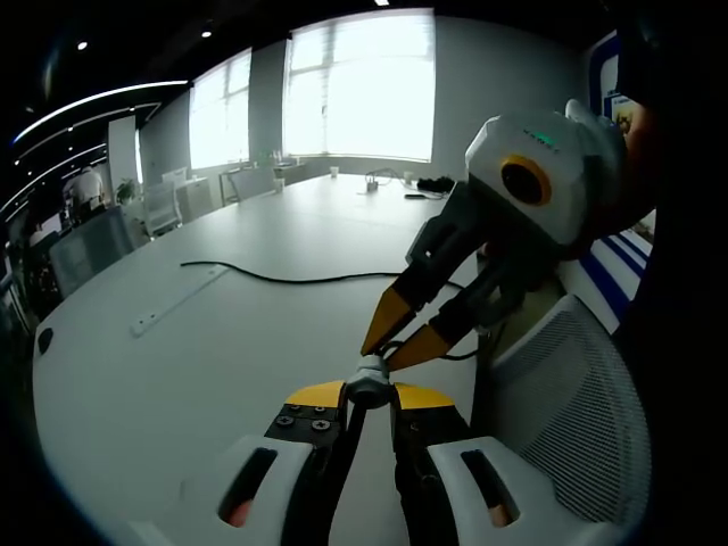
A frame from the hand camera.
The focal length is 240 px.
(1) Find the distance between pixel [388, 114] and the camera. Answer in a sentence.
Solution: Pixel [388, 114] appears at a camera distance of 213.2 centimeters.
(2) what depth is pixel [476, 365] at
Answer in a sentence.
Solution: Measured from the camera, pixel [476, 365] is 32.1 centimeters away.
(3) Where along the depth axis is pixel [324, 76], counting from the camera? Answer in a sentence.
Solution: Looking through the camera, pixel [324, 76] is about 212.3 centimeters away.
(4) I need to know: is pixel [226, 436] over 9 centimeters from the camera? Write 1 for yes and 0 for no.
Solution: 1
